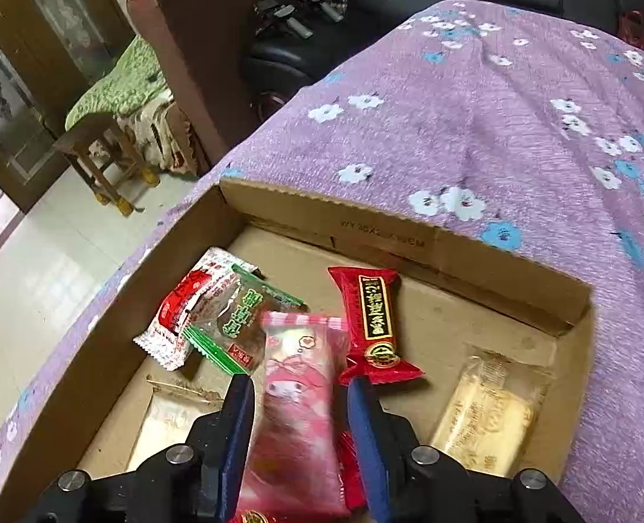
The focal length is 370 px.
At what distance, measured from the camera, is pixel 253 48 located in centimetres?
105.2

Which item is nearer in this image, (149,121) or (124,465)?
(124,465)

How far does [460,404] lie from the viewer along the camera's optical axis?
13.0 centimetres

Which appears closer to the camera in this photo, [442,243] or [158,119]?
[442,243]

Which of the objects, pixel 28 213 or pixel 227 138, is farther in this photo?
pixel 28 213

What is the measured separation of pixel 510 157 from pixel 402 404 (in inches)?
6.76

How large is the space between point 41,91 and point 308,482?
310.6 centimetres

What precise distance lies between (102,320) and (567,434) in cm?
21.4

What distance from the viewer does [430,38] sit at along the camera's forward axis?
1.107ft

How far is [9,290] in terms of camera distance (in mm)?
1642

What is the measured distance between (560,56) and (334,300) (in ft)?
1.216

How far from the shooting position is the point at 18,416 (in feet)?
0.580

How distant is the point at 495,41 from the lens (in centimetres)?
32.5

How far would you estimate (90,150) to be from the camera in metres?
1.512

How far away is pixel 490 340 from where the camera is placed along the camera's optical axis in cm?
15.0

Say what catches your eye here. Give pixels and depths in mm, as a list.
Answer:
- red bar (372,322): 152 mm
- green pack (244,325): 166 mm
- white pack (178,313): 175 mm
- pink pack (297,403): 125 mm

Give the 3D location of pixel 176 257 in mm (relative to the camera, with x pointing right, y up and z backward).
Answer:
(-82, 3, -196)

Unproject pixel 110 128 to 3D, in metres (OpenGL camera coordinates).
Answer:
(-0.985, 0.652, -1.443)
